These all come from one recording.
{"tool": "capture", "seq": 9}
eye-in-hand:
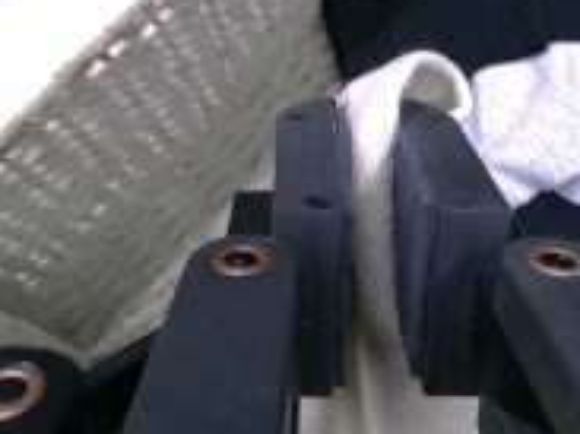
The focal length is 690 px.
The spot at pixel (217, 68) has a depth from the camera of 33.8 cm.
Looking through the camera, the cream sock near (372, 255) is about 10.4 cm away.
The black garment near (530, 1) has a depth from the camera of 35.2 cm.
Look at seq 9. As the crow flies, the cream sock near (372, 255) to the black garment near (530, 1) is 29.9 cm.
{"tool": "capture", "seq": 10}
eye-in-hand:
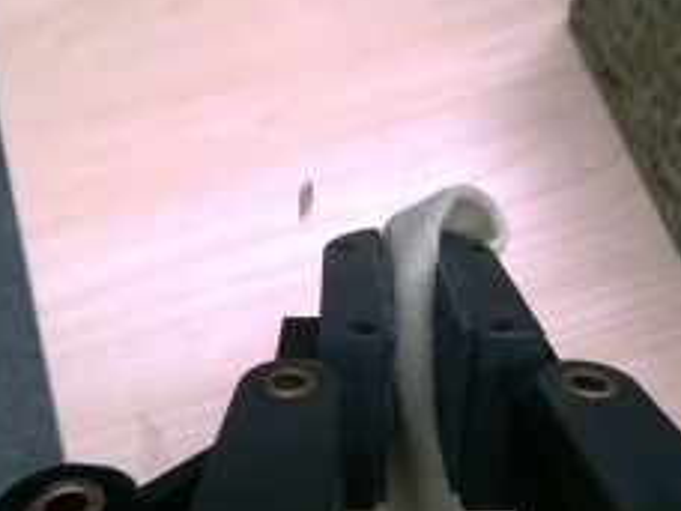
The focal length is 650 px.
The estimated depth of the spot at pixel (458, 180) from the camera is 26.5 cm.
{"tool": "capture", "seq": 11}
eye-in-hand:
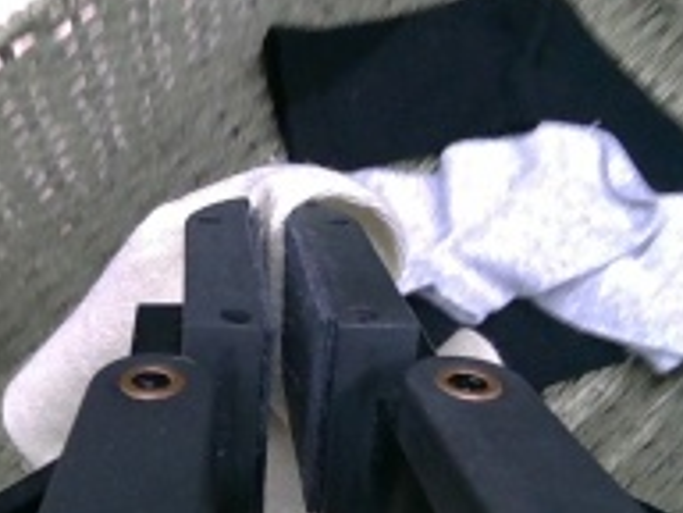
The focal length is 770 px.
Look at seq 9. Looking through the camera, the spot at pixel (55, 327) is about 34.3 cm away.
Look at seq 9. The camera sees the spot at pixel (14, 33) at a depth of 41.8 cm.
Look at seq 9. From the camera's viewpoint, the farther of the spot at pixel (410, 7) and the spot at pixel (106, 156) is the spot at pixel (410, 7).
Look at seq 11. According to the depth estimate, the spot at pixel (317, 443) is 9.0 cm from the camera.
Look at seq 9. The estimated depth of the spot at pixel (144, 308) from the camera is 35.3 cm.
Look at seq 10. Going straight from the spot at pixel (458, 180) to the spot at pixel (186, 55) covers 13.0 cm.
